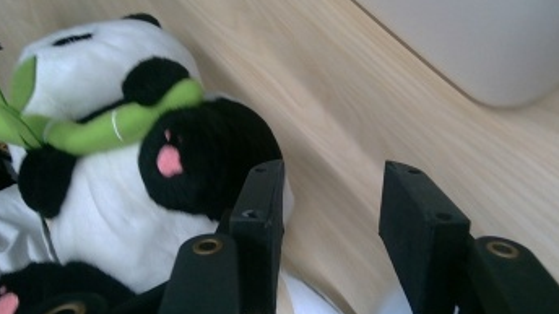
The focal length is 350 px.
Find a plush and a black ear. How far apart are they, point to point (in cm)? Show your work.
Plush: at (137, 148), depth ≈ 17.9 cm
Black ear: at (158, 72), depth ≈ 18.7 cm
Gap in the image plane ≈ 4.2 cm
Depth gap = 18.7 - 17.9 = 0.8 cm
Distance = √(gap in the image plane² + depth gap²) = √(4.2² + 0.8²) = 4.3 cm
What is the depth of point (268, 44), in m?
0.319
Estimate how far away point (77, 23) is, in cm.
38.9
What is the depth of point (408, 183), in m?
0.090
